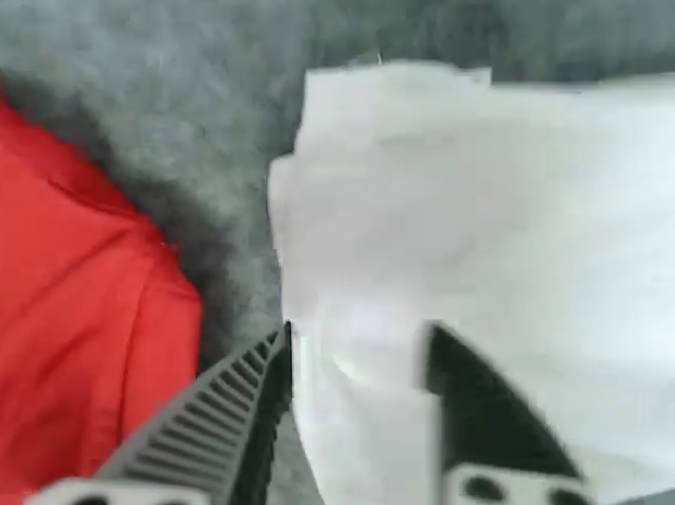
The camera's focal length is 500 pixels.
How far away from the viewer does point (390, 226) sit?
15.3cm.
From this vantage point, how far off is the white shirt at (478, 206)?
15.1cm.
the depth at the red shirt at (74, 337)?
13.8cm.
Work out how much farther point (414, 449) lies from the camera than point (569, 30) does.
2.8cm.
